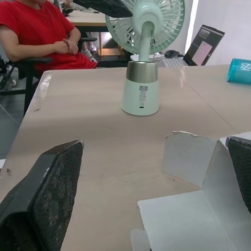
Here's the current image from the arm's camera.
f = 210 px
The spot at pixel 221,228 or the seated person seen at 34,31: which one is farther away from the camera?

The seated person seen at 34,31

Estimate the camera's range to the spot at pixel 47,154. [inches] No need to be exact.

3 inches

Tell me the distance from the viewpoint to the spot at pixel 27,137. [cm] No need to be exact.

36 centimetres

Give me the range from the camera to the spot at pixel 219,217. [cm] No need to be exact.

22 centimetres

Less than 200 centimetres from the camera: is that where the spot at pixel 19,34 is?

Yes

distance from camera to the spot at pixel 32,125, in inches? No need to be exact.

15 inches

